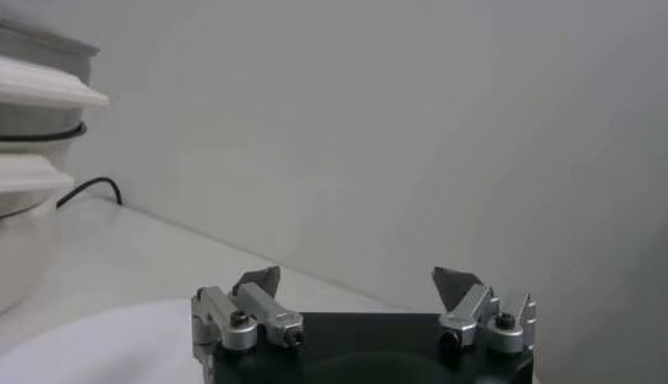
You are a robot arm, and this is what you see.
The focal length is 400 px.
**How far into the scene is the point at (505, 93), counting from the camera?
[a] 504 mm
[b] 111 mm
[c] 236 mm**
a

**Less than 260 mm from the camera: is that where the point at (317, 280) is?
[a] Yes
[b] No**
b

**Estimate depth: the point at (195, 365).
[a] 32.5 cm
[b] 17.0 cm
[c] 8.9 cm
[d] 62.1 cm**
a

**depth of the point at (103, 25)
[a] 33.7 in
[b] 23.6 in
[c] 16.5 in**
b

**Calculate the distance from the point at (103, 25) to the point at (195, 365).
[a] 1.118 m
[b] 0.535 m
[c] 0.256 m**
b

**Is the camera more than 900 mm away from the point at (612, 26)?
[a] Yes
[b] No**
b

